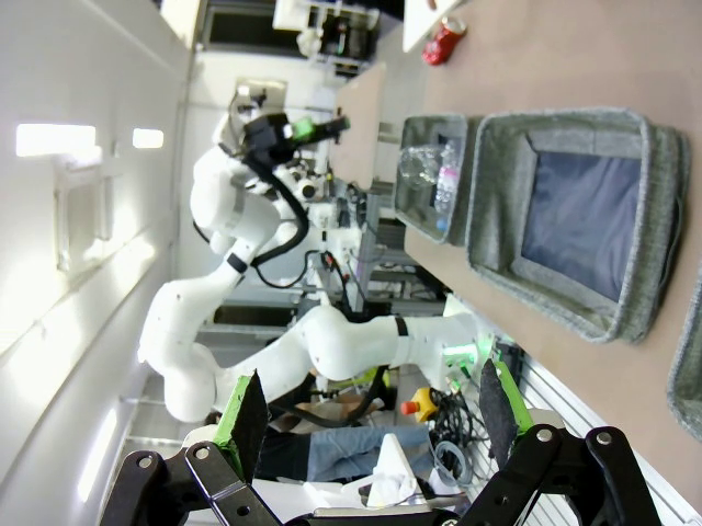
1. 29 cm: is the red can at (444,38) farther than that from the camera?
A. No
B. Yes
B
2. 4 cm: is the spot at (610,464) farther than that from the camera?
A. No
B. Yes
B
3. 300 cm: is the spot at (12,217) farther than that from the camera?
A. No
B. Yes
A
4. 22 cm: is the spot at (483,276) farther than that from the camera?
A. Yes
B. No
A
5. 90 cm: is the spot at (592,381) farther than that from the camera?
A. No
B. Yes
A
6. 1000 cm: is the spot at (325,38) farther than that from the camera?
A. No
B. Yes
A
